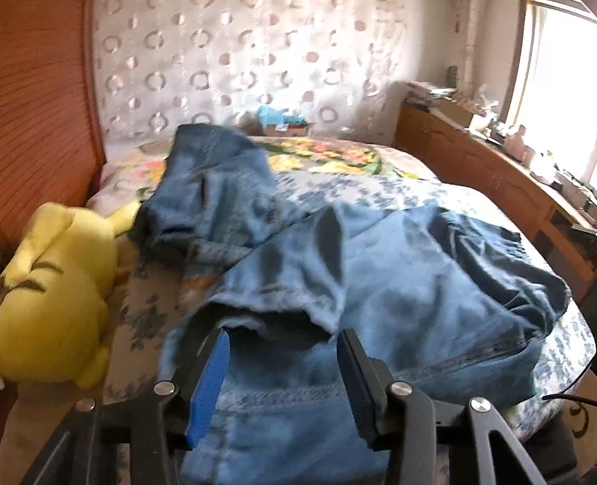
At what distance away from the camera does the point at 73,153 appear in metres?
0.68

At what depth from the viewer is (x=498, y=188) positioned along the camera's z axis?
1.27m

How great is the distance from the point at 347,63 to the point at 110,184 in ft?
5.69

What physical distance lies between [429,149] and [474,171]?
1.449 ft

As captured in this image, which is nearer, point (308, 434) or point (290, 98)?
point (308, 434)

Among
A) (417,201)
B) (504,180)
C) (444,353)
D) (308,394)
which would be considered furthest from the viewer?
(504,180)

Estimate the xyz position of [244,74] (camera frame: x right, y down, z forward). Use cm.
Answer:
(-34.4, -113.7, 161.0)

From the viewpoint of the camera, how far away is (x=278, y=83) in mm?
1708

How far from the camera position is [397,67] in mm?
1755

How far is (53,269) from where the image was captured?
317 mm

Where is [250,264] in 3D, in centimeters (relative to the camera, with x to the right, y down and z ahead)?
(-3.3, 1.5, 19.2)

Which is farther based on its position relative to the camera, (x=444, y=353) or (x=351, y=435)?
(x=444, y=353)

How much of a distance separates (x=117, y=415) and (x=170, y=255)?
200mm

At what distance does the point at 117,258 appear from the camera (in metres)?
0.48

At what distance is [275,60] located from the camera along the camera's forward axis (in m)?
1.59

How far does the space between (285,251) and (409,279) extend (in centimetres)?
12.2

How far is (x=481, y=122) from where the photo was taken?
1.44 metres

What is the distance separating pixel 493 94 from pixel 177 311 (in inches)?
89.20

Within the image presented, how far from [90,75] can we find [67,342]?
98.7cm

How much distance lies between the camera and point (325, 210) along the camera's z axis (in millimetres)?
244

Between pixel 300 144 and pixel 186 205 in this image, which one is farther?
pixel 300 144

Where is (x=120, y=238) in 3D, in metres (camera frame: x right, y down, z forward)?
(-0.389, -0.017, 0.526)

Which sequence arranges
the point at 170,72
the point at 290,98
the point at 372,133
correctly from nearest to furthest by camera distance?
the point at 170,72 → the point at 290,98 → the point at 372,133
